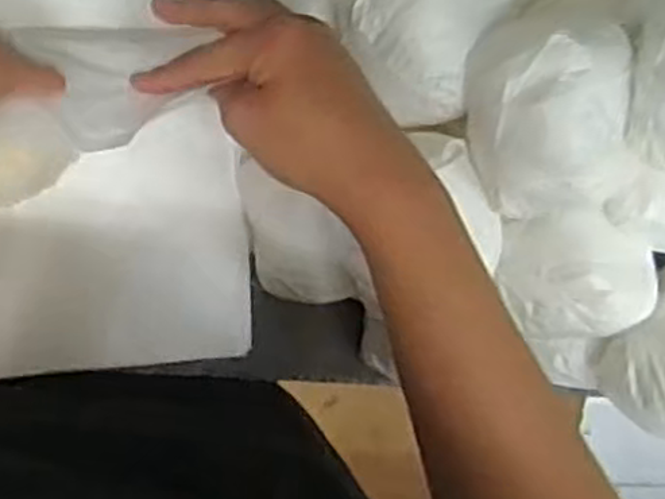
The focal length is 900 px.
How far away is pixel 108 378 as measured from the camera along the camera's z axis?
43.5cm

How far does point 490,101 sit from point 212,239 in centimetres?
15.9

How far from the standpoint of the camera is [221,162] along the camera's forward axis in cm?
49.3

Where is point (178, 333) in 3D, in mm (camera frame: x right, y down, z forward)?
(-87, 47, 497)

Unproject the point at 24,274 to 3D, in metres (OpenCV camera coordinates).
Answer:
(-0.165, 0.014, 0.461)

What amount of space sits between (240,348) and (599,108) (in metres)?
0.215

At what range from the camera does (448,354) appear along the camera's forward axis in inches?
14.67

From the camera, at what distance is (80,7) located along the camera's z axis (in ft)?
1.541

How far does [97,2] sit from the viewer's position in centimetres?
47.3

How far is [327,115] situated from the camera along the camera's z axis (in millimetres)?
377

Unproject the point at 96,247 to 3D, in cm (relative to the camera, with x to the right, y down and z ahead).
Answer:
(-12.7, -0.1, 46.9)

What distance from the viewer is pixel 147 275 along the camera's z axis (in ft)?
1.597

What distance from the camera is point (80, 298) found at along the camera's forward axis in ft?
1.549

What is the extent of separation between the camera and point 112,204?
1.536 feet

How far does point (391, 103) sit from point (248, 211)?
0.101m

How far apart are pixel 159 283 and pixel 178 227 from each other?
0.108 ft

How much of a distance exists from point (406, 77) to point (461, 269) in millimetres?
116
